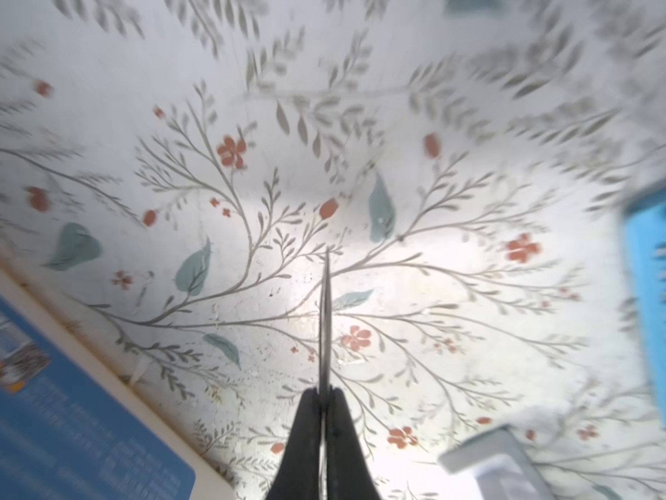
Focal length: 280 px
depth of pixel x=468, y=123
11.5 centimetres
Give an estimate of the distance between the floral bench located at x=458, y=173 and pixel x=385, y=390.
11.8 centimetres
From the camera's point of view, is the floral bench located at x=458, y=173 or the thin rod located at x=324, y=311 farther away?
the thin rod
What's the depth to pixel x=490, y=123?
11.5 centimetres
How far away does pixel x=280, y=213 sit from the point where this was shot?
12.9 centimetres
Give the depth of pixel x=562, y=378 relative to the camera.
16.1 centimetres
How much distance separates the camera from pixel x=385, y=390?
16.5 centimetres
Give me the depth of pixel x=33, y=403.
11.3 centimetres
